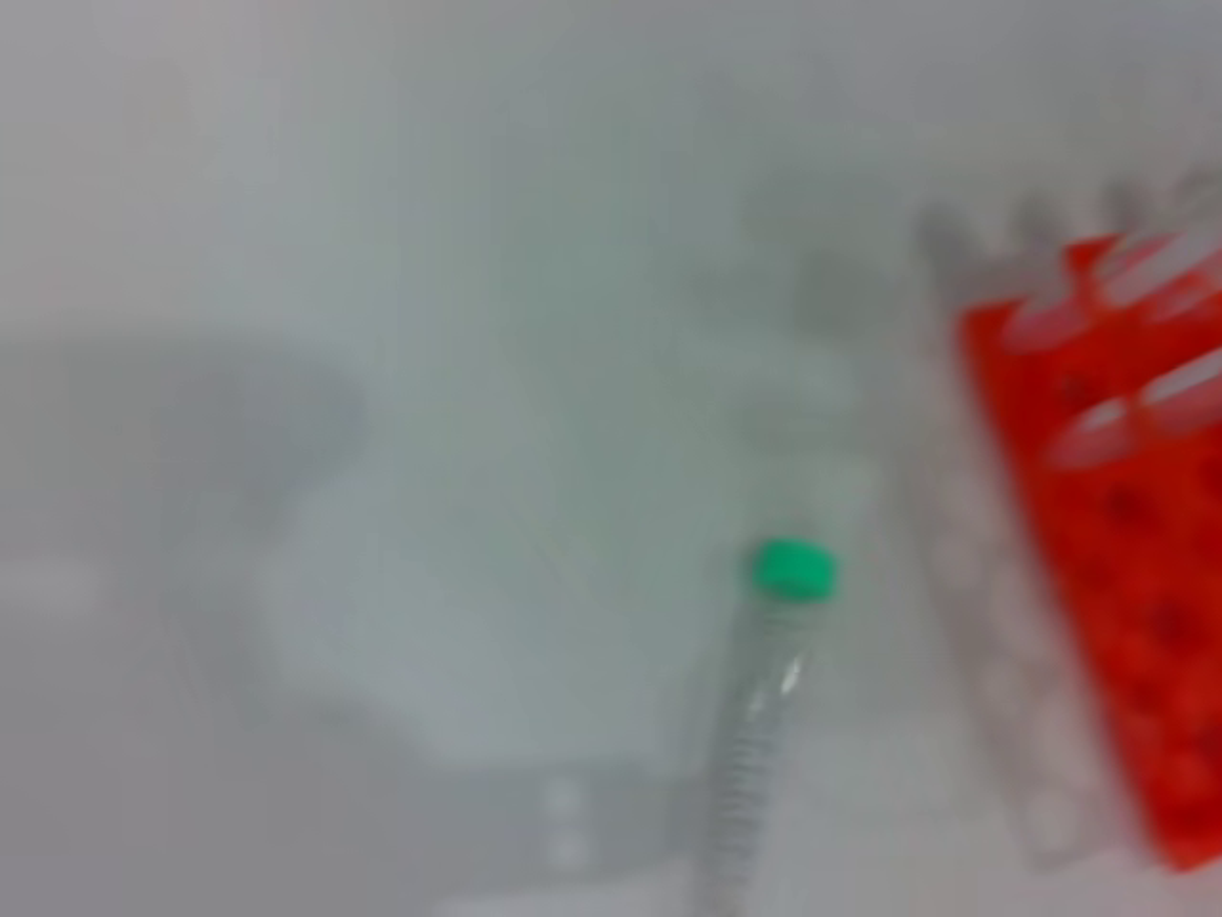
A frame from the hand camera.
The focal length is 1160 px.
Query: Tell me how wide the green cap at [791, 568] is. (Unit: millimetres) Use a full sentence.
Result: The width across the green cap at [791, 568] works out to 24 millimetres.
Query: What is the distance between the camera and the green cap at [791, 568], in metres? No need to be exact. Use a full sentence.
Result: The depth of the green cap at [791, 568] is 0.32 metres.
